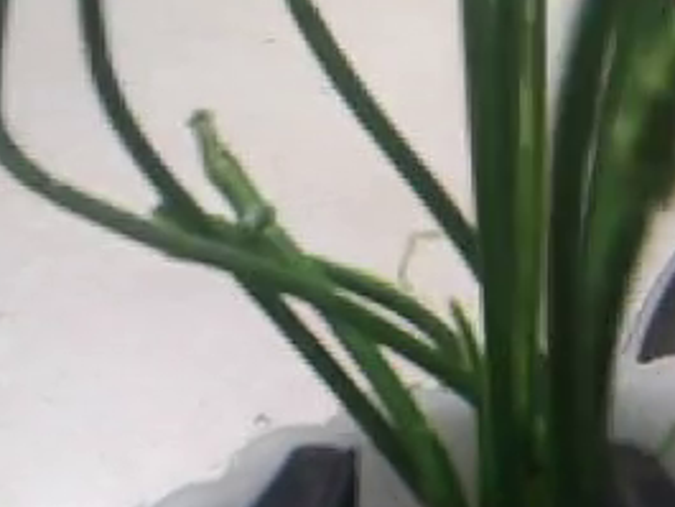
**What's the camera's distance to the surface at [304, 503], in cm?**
Estimated at 10.3 cm.

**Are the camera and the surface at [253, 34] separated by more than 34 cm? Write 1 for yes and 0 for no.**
1

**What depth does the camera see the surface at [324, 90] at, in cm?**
The surface at [324, 90] sits about 42.3 cm away.

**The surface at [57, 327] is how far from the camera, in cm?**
Its depth is about 34.2 cm.

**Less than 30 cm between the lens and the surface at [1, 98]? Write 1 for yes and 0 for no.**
0

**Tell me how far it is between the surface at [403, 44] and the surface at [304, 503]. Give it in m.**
About 0.352 m apart.

